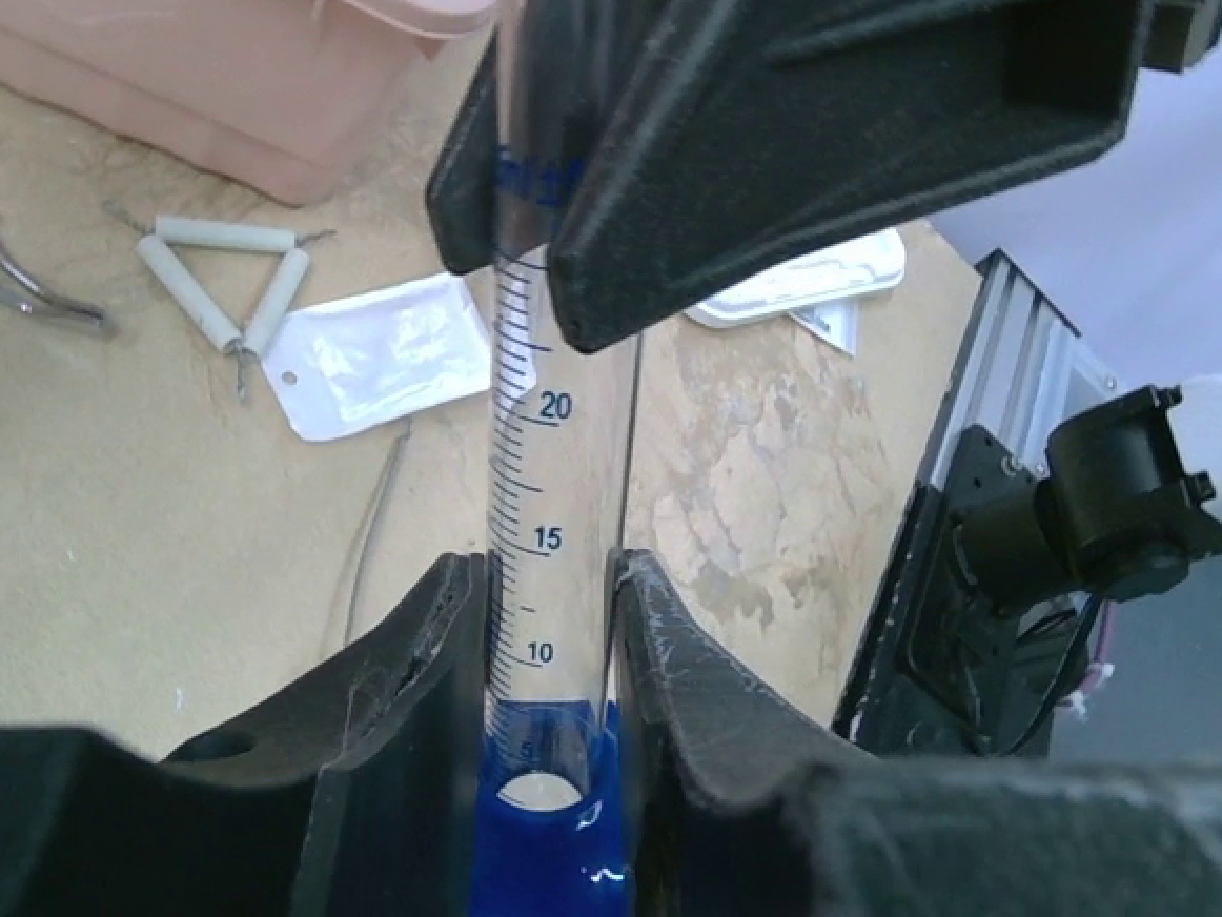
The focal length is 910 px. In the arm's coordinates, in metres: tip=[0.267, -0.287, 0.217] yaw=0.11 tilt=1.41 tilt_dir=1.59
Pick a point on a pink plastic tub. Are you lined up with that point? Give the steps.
Pink plastic tub: pixel (223, 28)
Spot straight below the gripper: (276, 777)
Gap right in the picture ≈ -0.081 m
Gap up in the picture ≈ 0.217 m
Picture right, in the arm's axes = (cos(yaw), sin(yaw)) = (cos(0.11), sin(0.11)) = (0.994, 0.110)
Picture up, in the arm's axes = (-sin(yaw), cos(yaw)) = (-0.110, 0.994)
Move = gap right × picture right + gap up × picture up = -0.081 × (0.994, 0.110) + 0.217 × (-0.110, 0.994) = (-0.104, 0.207) m
New position = tip + move = (0.267, -0.287) + (-0.104, 0.207) = (0.163, -0.080) m
Length of the move = √((-0.104)² + 0.207²) = 0.232 m
Lined up (within 0.02 m)? 0.232 ≥ 0.02, so no
